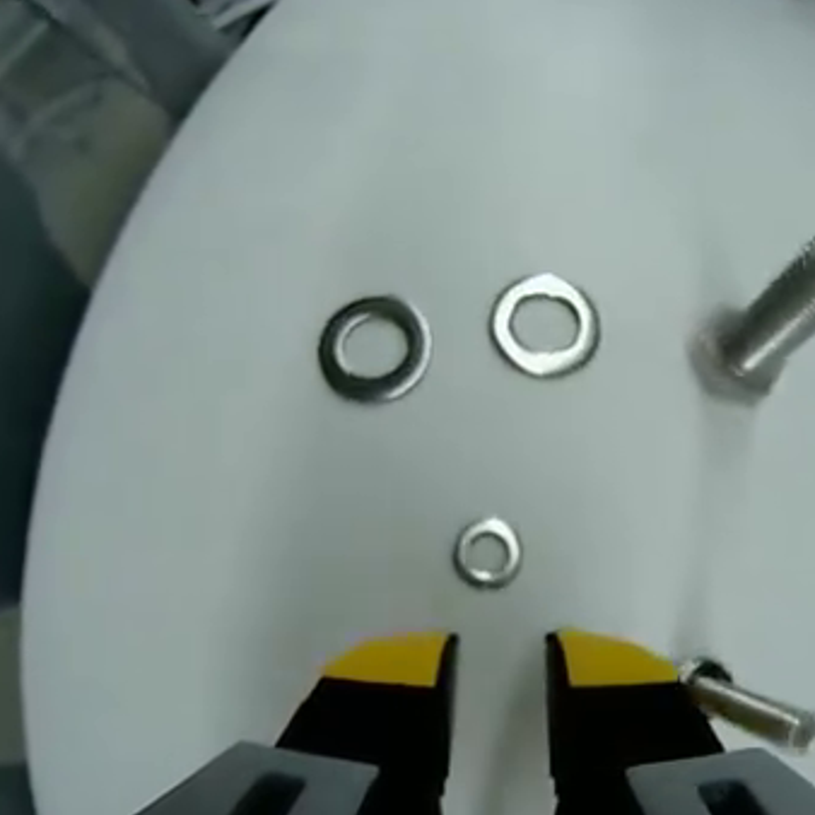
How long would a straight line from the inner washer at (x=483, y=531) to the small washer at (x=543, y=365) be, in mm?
My estimate is 54mm.
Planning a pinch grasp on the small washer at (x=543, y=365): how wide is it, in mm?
Just about 35mm.
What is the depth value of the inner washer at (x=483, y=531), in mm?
141mm or so.
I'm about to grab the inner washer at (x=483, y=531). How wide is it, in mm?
I'd say 19mm.
